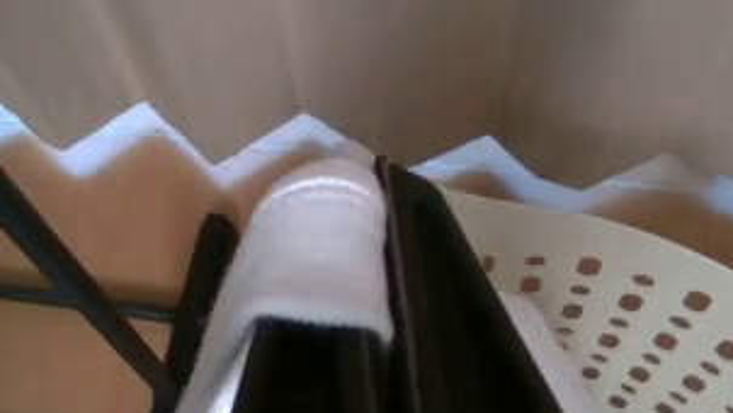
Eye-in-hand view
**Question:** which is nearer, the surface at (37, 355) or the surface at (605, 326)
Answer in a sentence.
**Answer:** Of the surface at (605, 326) and the surface at (37, 355), the one nearer the lens is the surface at (605, 326).

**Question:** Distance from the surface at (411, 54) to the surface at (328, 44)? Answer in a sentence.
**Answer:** The distance of the surface at (328, 44) from the surface at (411, 54) is about 0.084 m.

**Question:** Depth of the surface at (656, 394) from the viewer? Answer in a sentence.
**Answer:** The camera's distance to the surface at (656, 394) comes out to 0.623 m.

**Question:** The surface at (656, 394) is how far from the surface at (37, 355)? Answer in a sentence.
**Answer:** A string stretched from the surface at (37, 355) to the surface at (656, 394) would measure 0.596 m.

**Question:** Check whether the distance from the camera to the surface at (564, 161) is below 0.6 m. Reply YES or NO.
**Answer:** NO

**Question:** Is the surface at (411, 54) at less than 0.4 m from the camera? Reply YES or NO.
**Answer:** NO

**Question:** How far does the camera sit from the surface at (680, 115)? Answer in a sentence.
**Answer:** The range from the camera to the surface at (680, 115) is 0.760 m.

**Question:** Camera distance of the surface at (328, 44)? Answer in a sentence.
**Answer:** The estimated depth of the surface at (328, 44) from the camera is 0.737 m.

